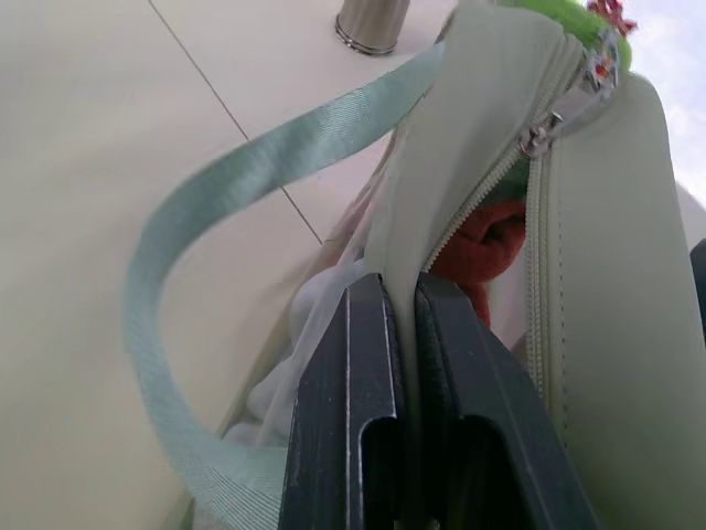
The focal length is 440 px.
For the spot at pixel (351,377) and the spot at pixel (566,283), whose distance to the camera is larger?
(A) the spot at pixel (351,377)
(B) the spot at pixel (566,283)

B

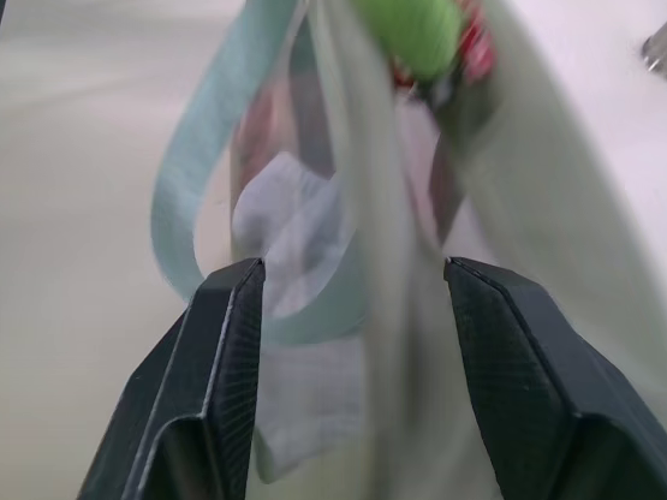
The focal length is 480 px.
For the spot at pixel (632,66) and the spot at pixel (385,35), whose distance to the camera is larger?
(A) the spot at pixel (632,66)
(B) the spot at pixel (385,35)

A

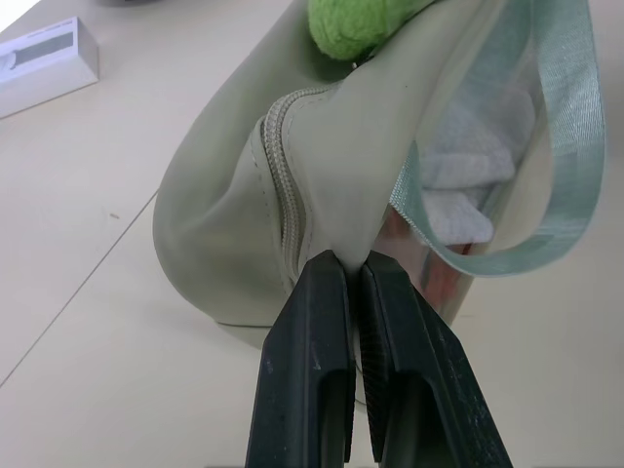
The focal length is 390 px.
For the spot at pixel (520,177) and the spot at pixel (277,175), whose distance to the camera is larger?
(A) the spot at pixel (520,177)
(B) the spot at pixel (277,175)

A

